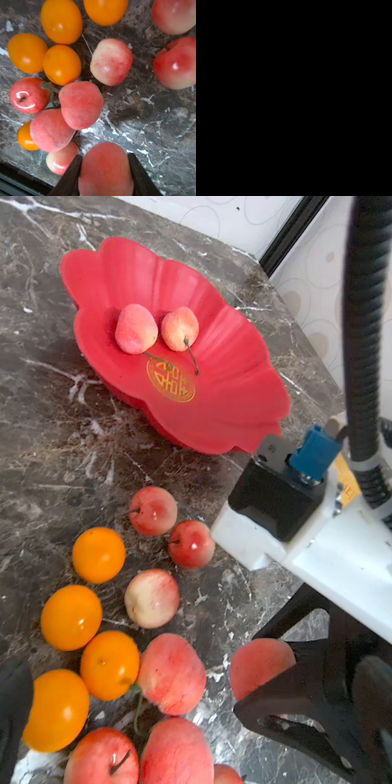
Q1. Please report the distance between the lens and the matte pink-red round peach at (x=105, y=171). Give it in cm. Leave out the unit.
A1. 7.0

